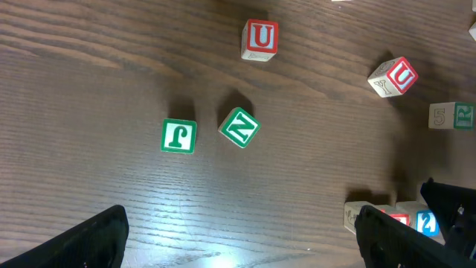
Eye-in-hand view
If you pan a magnifier downward starting at the photo's top edge, which of the block at (394, 77) or the green-printed cube at (240, 126) does it pass over first?
[A] the green-printed cube
[B] the block
B
Which way would you flick the block at (394, 77), right or left from the camera's view, to shrink its gap to the green-printed cube at (240, 126)?
[A] right
[B] left
B
If you slide a card upward over the picture from the bottom, which of the green-printed cube at (240, 126) or the block at (394, 77) disappears sooner?
[A] the green-printed cube
[B] the block
A
A box must be placed so both the green-printed cube at (240, 126) and the block at (394, 77) are to its right in the image. Which one should it sit just beside, the block at (394, 77) or the green-printed cube at (240, 126)?
[A] the green-printed cube
[B] the block
A
